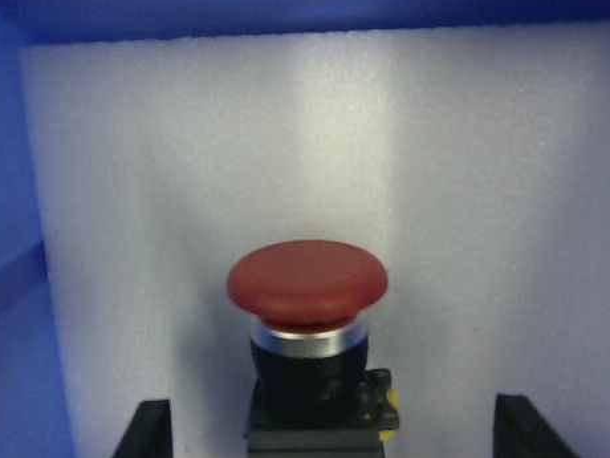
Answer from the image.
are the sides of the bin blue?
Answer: yes, the sides of the bin are blue.
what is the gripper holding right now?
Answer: nothing, it's empty
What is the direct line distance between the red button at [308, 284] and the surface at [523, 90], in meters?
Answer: 0.077 metres
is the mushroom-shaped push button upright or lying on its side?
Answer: it's upright, with its cap at the top of the picture.
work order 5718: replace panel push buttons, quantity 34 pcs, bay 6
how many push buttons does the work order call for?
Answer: the work order calls for 34 pcs.
